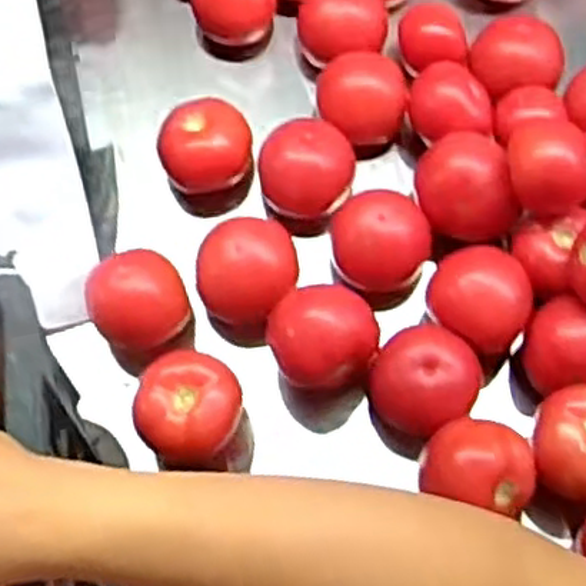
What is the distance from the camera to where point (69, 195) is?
2.146ft

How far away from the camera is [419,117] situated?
26.86 inches

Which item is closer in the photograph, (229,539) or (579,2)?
(229,539)

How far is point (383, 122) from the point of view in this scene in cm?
68.8

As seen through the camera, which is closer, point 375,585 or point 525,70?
point 375,585

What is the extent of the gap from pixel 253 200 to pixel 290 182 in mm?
81

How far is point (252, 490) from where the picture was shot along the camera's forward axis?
0.332m

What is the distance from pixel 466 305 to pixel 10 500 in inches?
13.98

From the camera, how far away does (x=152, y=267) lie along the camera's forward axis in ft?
2.079

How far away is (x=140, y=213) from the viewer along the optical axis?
0.808m

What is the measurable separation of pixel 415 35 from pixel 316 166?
154 millimetres

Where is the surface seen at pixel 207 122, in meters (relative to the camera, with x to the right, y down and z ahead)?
(-0.064, -0.131, 0.683)

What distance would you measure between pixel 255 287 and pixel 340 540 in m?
0.324

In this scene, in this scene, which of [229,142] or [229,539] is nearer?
[229,539]

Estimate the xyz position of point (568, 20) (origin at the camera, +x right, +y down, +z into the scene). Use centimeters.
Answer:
(25.7, -25.5, 80.9)

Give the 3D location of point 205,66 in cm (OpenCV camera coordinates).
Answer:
(-7.9, -20.7, 81.2)

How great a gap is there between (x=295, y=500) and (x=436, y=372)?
0.892 ft

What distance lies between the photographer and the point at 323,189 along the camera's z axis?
66.4 cm

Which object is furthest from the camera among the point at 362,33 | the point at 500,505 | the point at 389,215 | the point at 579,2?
the point at 579,2

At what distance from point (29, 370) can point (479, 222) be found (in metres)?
0.355

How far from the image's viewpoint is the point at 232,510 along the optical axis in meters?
0.327

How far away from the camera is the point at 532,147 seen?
0.605 meters

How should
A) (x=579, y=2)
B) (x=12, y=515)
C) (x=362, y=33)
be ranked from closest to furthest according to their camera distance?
(x=12, y=515) → (x=362, y=33) → (x=579, y=2)
